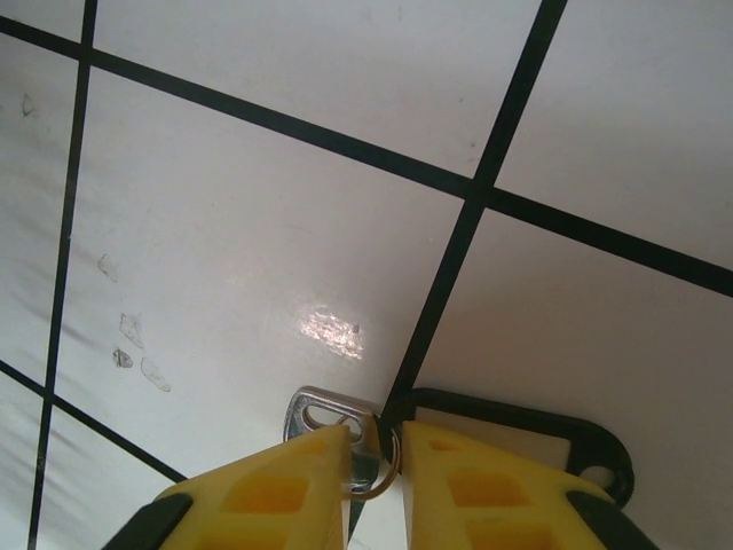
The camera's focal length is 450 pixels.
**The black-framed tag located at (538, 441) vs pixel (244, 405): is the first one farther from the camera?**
No

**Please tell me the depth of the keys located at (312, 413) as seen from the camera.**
Approximately 10.5 cm

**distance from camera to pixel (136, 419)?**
Approximately 12.7 cm

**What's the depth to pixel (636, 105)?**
Approximately 7.2 cm

